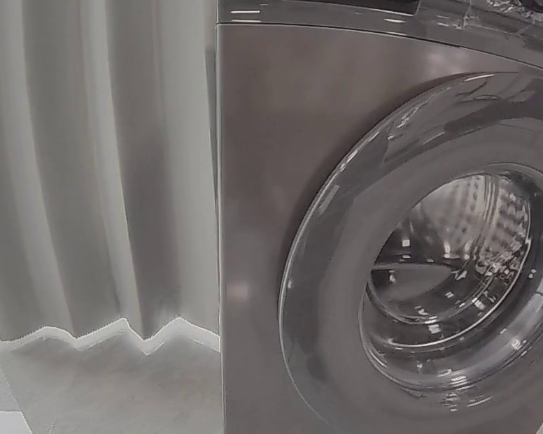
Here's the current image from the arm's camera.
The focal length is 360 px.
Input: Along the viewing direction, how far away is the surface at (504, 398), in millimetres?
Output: Around 471 mm.
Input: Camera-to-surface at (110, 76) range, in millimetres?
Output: Around 717 mm.
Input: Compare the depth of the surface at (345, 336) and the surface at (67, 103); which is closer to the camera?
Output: The surface at (345, 336).
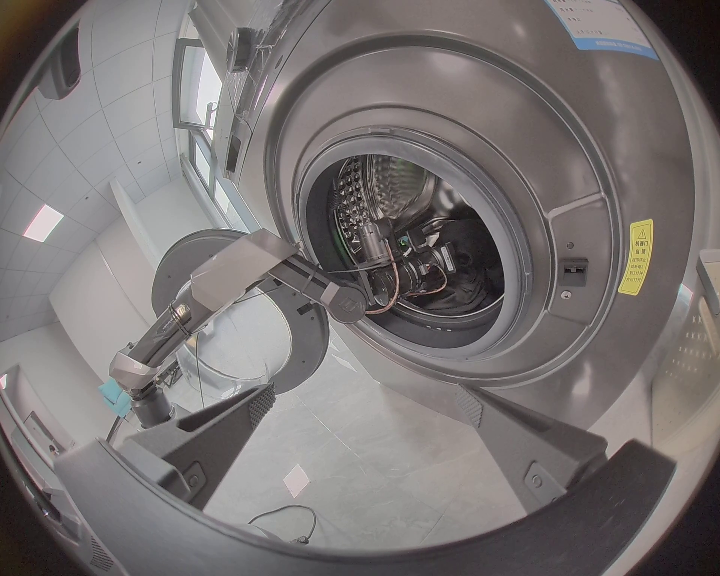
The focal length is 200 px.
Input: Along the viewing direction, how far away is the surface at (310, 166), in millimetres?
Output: Around 193 mm.
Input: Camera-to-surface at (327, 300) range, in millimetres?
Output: Around 248 mm.
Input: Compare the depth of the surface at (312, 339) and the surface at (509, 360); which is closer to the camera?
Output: The surface at (509, 360).
